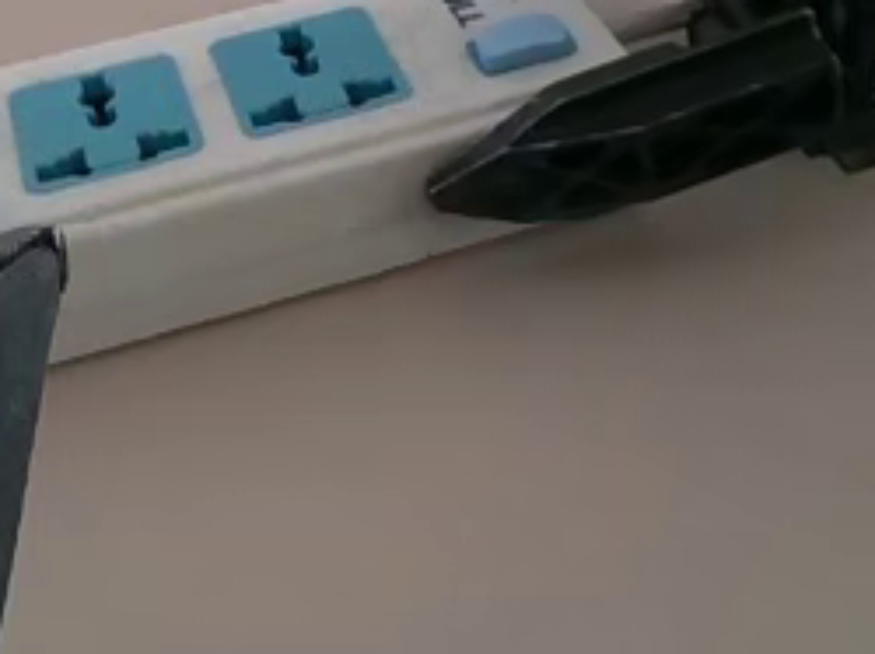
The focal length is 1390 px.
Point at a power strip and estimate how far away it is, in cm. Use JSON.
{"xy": [222, 166], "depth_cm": 26.3}
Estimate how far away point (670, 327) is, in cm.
27.5
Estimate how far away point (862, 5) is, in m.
0.264
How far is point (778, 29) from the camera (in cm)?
25.8
